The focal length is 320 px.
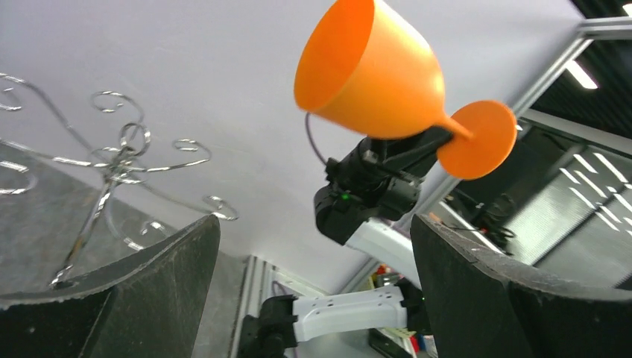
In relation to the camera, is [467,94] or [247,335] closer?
[247,335]

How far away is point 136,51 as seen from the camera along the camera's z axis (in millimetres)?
658

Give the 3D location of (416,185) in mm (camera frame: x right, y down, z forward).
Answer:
(136, 7, 460)

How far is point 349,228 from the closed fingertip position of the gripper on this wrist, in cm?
32.2

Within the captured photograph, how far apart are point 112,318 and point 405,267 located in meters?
0.49

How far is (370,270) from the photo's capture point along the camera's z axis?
91.2 centimetres

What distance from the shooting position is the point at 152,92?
0.69m

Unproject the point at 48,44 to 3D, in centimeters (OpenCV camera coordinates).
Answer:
(-54.6, -27.1, 63.8)

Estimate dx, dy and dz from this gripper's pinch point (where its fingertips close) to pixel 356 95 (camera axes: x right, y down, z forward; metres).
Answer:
(0.023, -0.069, 0.045)

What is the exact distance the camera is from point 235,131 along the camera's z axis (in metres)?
0.74

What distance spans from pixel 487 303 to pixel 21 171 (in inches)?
33.21

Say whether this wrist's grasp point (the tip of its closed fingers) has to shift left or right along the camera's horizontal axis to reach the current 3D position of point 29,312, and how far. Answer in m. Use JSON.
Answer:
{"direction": "left", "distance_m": 0.043}

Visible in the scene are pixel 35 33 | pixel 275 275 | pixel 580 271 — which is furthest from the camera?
pixel 580 271

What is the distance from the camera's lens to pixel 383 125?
0.724 ft

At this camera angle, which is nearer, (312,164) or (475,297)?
(475,297)

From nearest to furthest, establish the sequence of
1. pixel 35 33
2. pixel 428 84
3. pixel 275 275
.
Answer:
pixel 428 84 < pixel 35 33 < pixel 275 275

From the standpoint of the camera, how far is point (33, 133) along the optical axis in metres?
0.70

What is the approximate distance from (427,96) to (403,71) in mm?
31

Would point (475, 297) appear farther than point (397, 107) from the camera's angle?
No

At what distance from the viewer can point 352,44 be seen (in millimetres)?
190

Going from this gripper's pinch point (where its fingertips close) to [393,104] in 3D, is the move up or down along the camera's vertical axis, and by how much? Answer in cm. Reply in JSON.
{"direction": "up", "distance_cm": 6.7}

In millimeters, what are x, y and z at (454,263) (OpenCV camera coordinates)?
(42, 26, 100)

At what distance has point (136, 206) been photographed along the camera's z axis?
0.76 metres

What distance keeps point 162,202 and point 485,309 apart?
0.82 metres

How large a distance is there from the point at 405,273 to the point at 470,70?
0.49 metres

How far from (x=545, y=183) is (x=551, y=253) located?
880 mm

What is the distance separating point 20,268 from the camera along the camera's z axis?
1.615 feet
